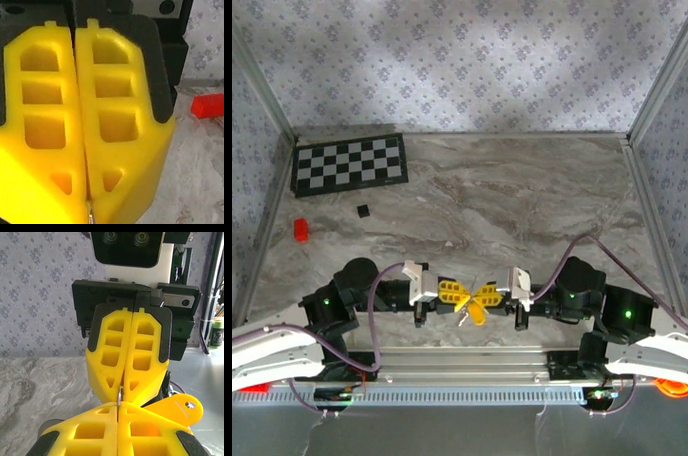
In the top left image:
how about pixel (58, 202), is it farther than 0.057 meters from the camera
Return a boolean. True
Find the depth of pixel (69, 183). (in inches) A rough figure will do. Approximately 4 inches
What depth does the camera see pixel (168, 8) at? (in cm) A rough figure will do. Approximately 15 centimeters
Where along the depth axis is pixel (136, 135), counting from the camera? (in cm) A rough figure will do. Approximately 11 centimeters
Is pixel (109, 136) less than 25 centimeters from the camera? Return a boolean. True
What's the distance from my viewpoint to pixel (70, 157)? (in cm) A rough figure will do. Approximately 10 centimeters
